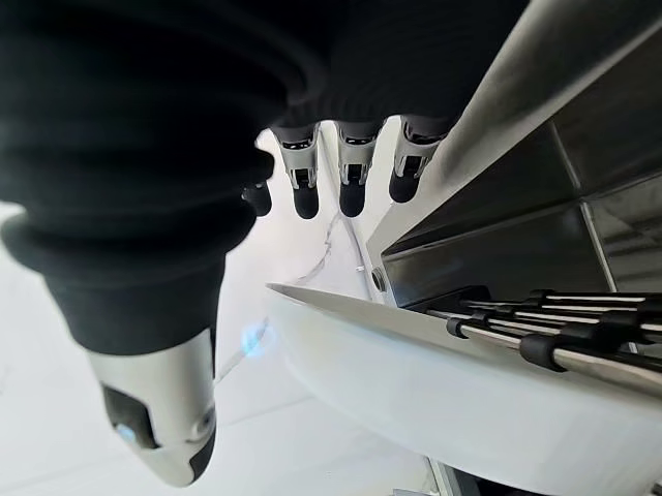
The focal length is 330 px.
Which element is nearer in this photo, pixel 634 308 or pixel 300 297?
pixel 634 308

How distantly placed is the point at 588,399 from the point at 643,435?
0.046 feet

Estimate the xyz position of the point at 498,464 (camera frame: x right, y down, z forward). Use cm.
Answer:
(6.6, 7.2, 11.8)

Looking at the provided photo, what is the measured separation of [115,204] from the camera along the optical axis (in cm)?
4.9

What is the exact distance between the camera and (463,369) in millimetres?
109

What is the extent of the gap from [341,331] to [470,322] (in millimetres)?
49

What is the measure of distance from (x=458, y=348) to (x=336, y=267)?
15.98 inches

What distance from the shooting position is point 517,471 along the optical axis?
0.375ft

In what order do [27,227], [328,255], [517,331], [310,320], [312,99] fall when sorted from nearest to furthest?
[27,227], [312,99], [517,331], [310,320], [328,255]

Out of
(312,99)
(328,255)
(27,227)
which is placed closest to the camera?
(27,227)

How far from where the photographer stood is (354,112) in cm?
9.1

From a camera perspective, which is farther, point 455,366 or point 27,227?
point 455,366

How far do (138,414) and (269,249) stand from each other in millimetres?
451

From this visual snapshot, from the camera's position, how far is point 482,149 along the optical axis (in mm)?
127

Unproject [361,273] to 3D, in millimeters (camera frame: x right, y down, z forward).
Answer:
(73, 14, 516)

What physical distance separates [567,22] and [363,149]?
0.258 ft

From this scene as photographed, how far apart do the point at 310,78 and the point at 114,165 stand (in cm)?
4.3

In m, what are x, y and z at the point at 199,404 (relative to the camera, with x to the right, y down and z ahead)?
(-0.029, 0.035, 0.082)

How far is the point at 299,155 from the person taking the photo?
0.134m

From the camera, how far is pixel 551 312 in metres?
0.111

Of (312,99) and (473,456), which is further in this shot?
(473,456)

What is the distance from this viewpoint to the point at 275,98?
0.202 feet

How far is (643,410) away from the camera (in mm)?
84
